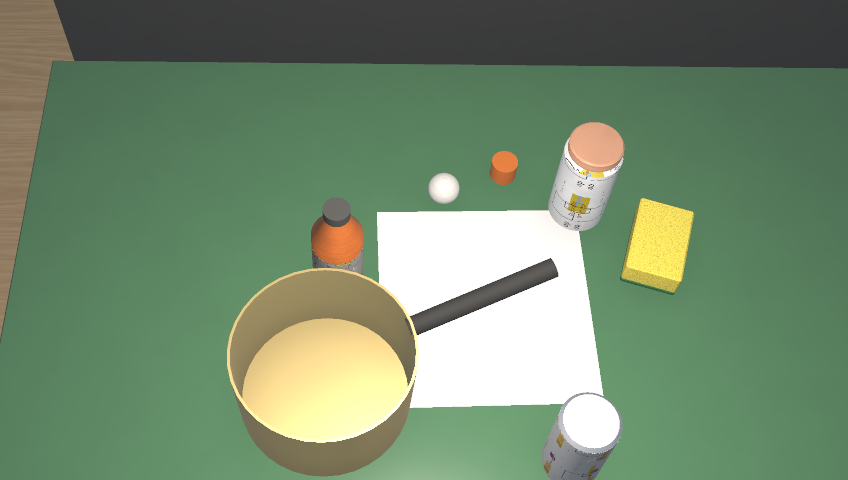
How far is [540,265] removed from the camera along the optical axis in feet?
3.702

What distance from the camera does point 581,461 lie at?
3.512ft

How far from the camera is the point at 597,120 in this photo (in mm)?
1416

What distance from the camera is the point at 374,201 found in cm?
132.8

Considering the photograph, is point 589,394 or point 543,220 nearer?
point 589,394

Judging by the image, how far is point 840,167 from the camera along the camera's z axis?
1.399 m

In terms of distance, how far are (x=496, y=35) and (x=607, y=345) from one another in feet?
1.780

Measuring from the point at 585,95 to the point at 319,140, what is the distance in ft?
1.222

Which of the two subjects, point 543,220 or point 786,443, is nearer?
point 786,443

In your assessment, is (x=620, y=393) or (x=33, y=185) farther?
(x=33, y=185)

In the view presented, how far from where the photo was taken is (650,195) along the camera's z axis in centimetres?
135.8

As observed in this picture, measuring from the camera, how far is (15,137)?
2.204 m

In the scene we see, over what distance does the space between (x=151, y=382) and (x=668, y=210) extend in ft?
2.154

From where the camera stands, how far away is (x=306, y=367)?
1200 millimetres

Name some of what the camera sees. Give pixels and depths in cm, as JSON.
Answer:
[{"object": "jar", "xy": [586, 176], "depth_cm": 121.5}, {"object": "ball", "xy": [443, 188], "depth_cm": 130.0}]

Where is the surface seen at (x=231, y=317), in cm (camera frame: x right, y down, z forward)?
(-22.7, 9.2, 123.2)

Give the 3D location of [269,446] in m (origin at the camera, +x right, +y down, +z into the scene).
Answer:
(-0.163, 0.218, 1.103)

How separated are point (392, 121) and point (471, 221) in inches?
7.29
